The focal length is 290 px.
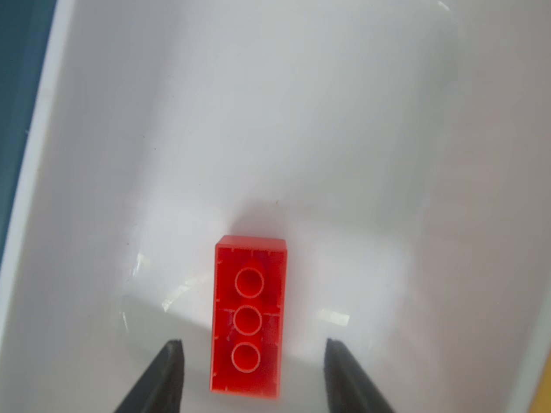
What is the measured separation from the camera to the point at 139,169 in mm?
142

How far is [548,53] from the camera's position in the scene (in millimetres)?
103

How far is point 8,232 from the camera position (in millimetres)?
87

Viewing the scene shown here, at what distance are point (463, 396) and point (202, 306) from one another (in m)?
0.11

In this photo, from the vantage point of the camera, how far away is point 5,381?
0.10 m

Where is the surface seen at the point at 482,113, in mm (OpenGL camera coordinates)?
(86, 37, -128)

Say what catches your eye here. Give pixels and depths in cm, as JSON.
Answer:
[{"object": "white tub", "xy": [310, 109], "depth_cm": 14.3}, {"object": "long red brick", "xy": [248, 317], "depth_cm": 13.4}]

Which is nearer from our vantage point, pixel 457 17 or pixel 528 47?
pixel 528 47

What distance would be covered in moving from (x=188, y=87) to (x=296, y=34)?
5.8cm

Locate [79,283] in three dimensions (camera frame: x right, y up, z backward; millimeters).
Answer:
(-87, -31, -126)

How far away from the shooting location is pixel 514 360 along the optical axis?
0.09 m

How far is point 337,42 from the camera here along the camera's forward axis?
0.453ft

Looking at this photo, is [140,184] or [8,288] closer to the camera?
[8,288]

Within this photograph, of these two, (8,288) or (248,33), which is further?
(248,33)

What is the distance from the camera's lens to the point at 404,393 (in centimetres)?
13.4

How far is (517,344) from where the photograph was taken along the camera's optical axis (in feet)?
0.30

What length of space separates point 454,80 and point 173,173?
0.14 metres

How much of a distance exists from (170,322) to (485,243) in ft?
0.48
